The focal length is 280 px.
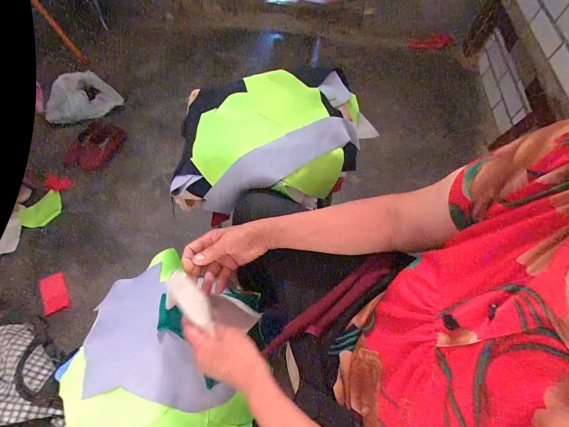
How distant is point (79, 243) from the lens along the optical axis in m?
0.964

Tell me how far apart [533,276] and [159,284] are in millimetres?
544

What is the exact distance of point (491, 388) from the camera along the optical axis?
0.182 metres

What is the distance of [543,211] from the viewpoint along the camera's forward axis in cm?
20.3

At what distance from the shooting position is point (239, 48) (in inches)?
22.27

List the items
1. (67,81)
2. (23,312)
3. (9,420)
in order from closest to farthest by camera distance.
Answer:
(9,420)
(23,312)
(67,81)

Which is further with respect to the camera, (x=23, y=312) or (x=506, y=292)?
(x=23, y=312)

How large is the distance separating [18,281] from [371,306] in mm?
1076

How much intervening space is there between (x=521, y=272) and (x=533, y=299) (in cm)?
2.4

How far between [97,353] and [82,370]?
0.034 meters

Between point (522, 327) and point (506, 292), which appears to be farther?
point (506, 292)

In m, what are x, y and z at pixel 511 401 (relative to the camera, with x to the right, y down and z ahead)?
(0.136, 0.113, 0.169)

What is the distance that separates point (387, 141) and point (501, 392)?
22.07 inches

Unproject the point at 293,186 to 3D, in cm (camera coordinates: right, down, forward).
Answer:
(1.7, -5.2, 52.6)

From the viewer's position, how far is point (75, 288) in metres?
0.873

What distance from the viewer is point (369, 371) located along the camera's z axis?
1.052ft

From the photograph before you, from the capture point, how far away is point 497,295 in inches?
7.97

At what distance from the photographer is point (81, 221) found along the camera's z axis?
1003 millimetres

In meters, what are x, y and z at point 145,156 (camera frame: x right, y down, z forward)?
(-0.544, -0.222, 1.086)

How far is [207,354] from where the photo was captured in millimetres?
349

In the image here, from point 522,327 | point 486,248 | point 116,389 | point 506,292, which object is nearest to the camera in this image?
point 522,327

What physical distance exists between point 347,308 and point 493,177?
248 mm

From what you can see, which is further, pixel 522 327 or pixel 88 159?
pixel 88 159
